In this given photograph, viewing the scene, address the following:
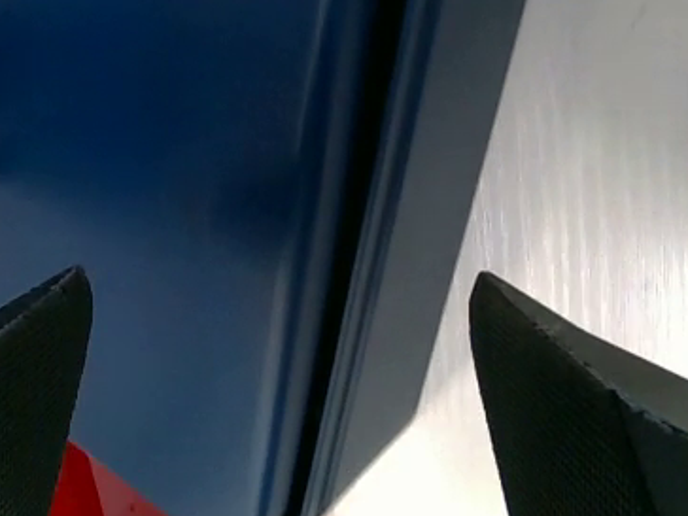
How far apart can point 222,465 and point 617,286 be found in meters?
0.108

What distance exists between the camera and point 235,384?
173 millimetres

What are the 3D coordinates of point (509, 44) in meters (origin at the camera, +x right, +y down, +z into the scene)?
(0.041, -0.053, 0.182)

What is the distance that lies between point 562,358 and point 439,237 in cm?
9.1

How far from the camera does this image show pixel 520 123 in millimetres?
191

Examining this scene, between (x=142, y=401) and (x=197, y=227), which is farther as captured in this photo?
(x=142, y=401)

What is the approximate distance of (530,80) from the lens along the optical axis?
0.186 metres

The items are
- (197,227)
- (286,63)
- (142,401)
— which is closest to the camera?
(286,63)

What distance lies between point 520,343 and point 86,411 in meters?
0.141

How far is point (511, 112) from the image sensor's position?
0.629 feet

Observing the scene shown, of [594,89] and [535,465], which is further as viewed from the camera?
[594,89]

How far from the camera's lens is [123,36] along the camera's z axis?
0.162 meters

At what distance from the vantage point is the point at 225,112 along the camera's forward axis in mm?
152

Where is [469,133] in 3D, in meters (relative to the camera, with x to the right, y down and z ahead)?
(0.031, -0.031, 0.183)

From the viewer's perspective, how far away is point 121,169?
176mm

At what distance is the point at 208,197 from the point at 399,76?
0.050m

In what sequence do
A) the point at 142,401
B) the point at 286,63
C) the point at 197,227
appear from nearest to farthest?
the point at 286,63 < the point at 197,227 < the point at 142,401

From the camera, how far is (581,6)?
0.174 meters

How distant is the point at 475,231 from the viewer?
209 millimetres

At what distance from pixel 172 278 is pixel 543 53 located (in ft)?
0.347

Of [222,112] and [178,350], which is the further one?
[178,350]

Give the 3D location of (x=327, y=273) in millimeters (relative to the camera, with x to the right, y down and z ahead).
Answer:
(-4, 3, 157)

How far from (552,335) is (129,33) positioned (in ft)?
0.366
